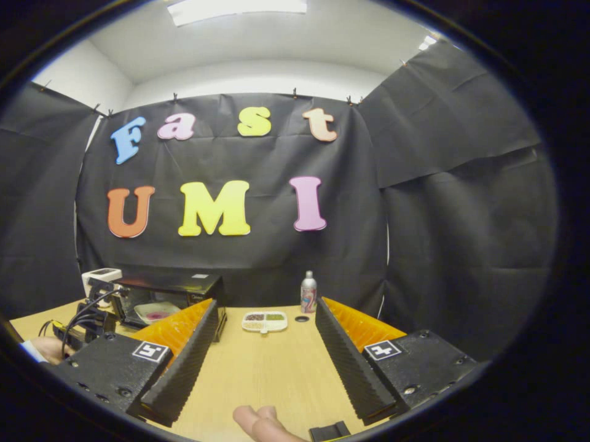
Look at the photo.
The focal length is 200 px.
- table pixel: column 262, row 374
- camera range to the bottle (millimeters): 721
